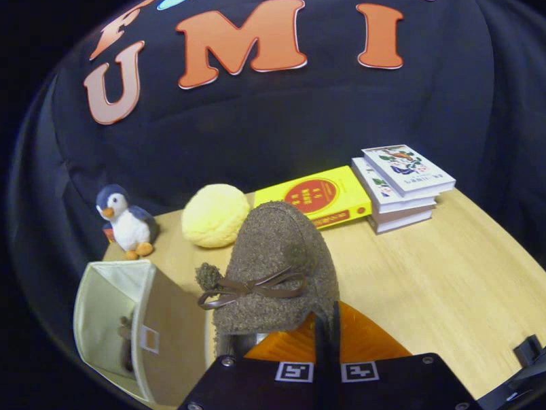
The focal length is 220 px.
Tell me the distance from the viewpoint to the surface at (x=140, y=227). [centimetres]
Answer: 53.4 cm.
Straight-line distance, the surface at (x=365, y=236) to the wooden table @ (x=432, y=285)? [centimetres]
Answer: 19.5 cm.
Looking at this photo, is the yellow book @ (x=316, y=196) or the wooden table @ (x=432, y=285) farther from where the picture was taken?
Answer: The yellow book.
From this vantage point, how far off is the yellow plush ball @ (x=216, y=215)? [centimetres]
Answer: 46.5 cm.
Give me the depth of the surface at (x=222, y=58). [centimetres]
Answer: 49.1 cm.
